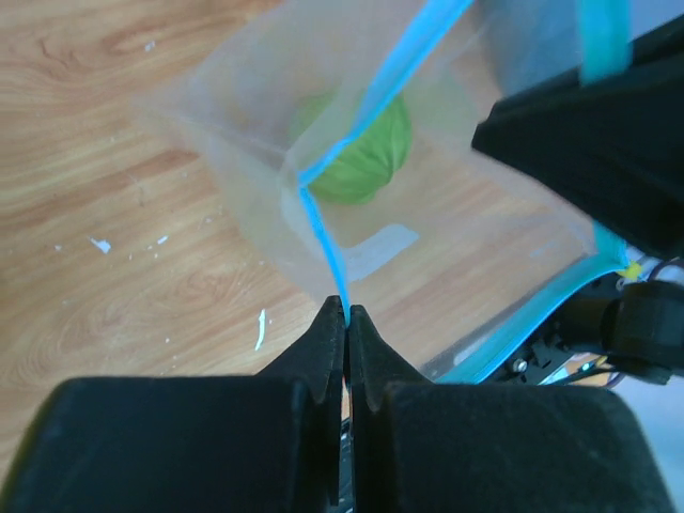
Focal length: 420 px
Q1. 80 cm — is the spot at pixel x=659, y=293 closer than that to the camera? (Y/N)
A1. Y

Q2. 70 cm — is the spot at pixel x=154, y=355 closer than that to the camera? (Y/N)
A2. Y

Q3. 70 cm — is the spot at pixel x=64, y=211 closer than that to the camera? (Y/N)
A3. Y

